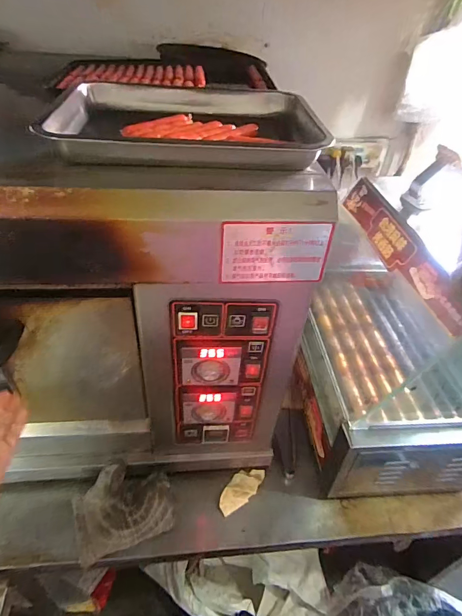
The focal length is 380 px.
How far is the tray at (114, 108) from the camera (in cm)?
54.1
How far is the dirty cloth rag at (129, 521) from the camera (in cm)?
70.8
